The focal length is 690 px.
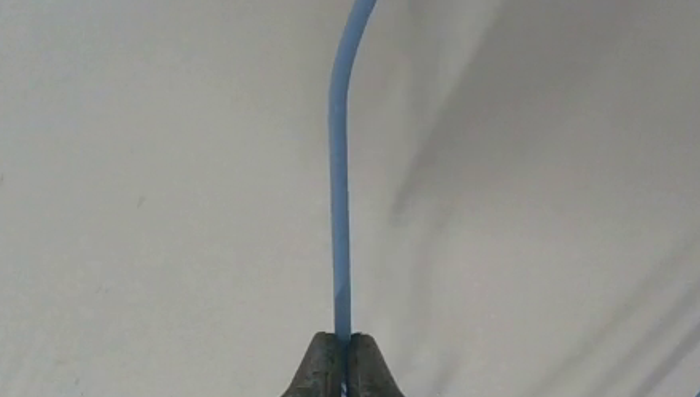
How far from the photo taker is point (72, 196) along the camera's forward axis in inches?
7.14

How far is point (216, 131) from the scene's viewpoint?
176 mm

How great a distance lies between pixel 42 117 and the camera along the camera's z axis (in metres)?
0.179

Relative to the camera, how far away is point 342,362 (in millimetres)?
122

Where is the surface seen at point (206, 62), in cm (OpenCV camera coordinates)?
(-3.5, -3.3, 17.4)

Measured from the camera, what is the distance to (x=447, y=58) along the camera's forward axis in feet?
0.553

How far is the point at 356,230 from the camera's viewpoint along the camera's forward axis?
17.6 cm

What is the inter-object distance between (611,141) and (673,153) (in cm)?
1.5

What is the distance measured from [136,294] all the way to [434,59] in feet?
0.324

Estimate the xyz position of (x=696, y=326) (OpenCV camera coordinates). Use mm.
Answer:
(89, 33, 172)

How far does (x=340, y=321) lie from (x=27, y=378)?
0.092 metres

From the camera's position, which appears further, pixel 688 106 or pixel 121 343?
pixel 121 343

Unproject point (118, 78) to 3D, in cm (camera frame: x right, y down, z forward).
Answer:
(-5.8, -3.0, 17.6)

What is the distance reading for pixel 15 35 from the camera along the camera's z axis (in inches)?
6.94

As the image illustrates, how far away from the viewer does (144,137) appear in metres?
0.177

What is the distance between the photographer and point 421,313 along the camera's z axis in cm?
17.8

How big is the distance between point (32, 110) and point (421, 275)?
4.26 inches
